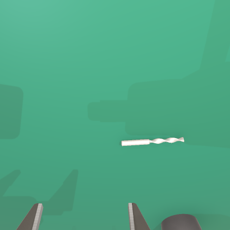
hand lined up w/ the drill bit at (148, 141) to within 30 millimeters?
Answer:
Nope.
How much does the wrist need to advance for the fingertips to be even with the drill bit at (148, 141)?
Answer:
86 millimeters.
